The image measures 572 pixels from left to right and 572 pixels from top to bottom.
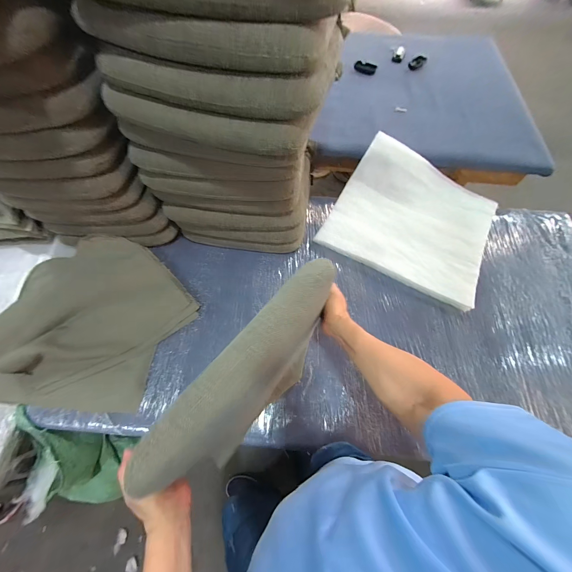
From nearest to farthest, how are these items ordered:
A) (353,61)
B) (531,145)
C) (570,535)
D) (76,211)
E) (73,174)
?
1. (570,535)
2. (73,174)
3. (76,211)
4. (531,145)
5. (353,61)

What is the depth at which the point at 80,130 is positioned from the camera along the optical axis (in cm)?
59.6

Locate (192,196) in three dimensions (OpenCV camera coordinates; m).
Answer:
(-0.262, -0.250, 0.732)

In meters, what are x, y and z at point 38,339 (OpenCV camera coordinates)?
(-0.686, 0.148, 0.724)

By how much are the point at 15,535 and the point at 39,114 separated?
158.9 centimetres

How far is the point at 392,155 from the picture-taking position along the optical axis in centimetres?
97.8

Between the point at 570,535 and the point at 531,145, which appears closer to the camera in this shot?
the point at 570,535

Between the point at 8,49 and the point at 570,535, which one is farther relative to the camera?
the point at 8,49

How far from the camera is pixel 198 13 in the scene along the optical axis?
0.39 meters

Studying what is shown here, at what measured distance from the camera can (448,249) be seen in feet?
3.06

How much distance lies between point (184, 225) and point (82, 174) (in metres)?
0.28

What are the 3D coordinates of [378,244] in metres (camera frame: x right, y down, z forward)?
(0.326, -0.147, 0.926)

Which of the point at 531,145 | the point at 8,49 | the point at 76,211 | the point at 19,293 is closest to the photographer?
the point at 8,49

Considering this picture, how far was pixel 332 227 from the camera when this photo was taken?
3.134 feet

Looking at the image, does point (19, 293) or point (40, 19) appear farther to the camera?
point (19, 293)

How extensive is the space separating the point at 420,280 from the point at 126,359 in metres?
0.96

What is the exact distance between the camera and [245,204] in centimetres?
74.8

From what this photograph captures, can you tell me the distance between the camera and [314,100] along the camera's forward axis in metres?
0.48

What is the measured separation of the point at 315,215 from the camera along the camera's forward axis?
103.3 centimetres

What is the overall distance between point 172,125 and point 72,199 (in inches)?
16.92

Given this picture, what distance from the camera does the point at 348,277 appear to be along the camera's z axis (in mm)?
906

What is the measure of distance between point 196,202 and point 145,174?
140 mm

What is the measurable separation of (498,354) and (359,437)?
501 millimetres
